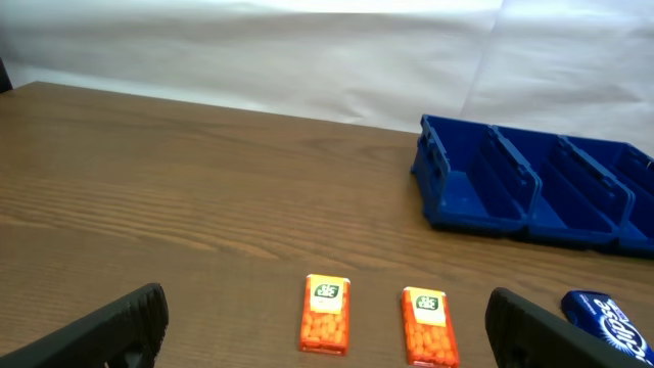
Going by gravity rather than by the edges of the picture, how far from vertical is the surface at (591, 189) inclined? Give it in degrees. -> around 1 degree
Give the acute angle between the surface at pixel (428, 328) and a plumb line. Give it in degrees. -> around 86 degrees
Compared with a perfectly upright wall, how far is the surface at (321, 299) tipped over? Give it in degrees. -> around 87 degrees
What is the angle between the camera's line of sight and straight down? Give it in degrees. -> around 56 degrees
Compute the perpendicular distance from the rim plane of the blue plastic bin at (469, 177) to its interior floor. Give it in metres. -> around 0.080m
